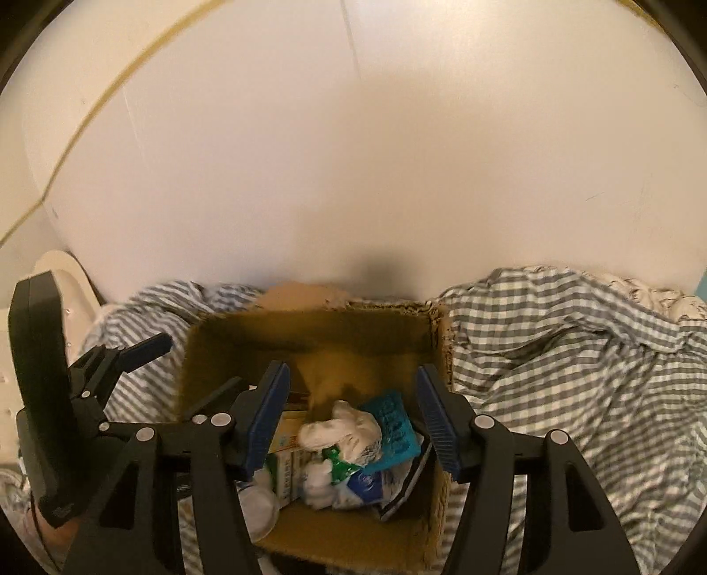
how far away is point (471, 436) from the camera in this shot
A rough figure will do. 7 cm.
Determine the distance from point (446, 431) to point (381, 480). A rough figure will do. 24 cm.
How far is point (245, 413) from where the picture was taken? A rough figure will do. 8 cm.
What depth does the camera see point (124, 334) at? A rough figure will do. 36 cm.
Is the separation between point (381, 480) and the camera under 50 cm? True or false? True.
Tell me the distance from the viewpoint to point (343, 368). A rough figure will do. 33 cm.
